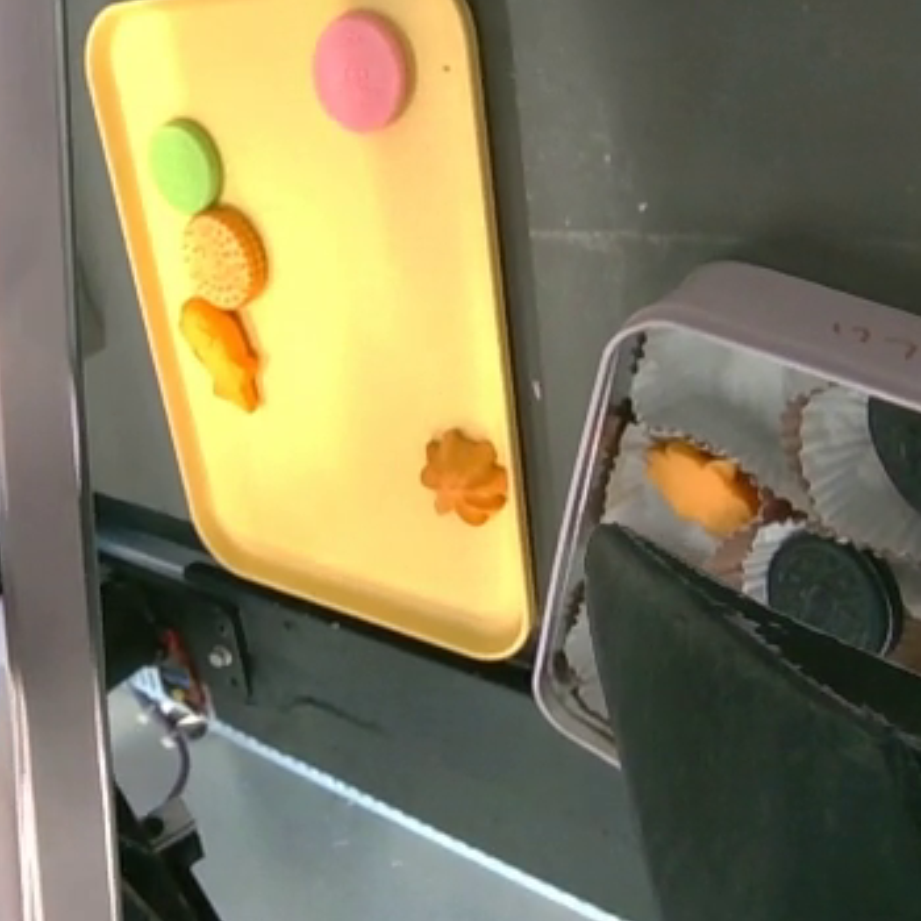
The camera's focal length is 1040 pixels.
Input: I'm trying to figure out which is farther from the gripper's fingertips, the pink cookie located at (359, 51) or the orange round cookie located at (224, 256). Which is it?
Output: The orange round cookie.
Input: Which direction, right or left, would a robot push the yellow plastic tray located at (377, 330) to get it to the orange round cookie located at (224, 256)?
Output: Left.
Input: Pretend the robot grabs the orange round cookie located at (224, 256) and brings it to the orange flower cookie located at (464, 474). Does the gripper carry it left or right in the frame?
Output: Right.
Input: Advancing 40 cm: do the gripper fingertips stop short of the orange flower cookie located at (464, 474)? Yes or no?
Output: No.
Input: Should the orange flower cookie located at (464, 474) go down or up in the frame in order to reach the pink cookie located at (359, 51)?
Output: Up.
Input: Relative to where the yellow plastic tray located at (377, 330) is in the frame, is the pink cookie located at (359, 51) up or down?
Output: Up.
